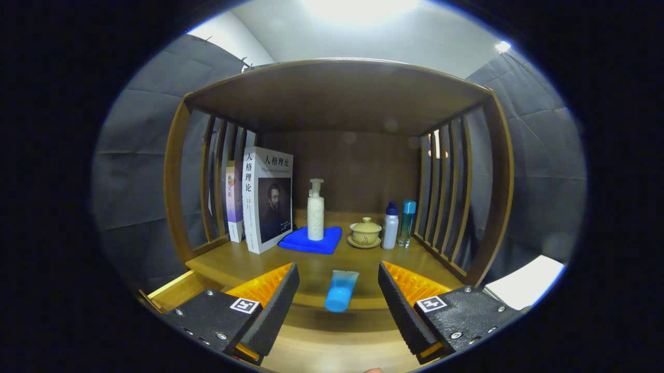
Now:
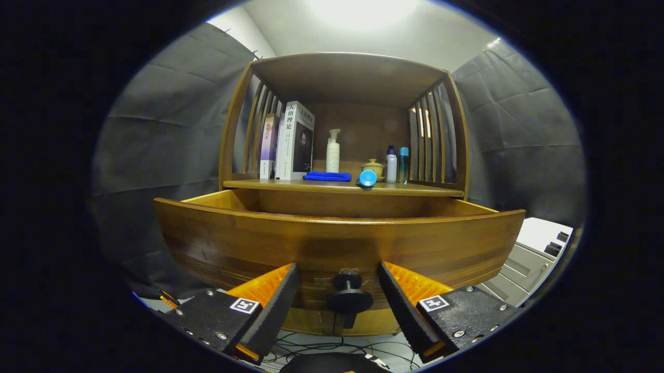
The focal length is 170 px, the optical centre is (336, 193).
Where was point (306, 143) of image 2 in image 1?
[280, 199]
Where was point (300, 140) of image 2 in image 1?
[268, 200]
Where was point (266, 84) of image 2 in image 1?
[221, 116]
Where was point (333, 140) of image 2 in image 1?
[315, 193]
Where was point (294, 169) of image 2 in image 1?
[264, 238]
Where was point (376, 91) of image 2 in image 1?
[377, 118]
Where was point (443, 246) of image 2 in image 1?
out of view
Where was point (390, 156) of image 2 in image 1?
[390, 218]
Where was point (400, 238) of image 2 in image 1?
out of view
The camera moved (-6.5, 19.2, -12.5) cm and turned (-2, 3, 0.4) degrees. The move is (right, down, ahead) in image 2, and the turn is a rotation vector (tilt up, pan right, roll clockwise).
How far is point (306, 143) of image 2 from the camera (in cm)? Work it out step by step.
In image 1: (280, 199)
Lens distortion: too large to triangulate
Estimated depth ≈ 54.0 cm
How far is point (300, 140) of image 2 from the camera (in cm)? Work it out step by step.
In image 1: (268, 200)
Lens distortion: too large to triangulate
Estimated depth ≈ 48.3 cm
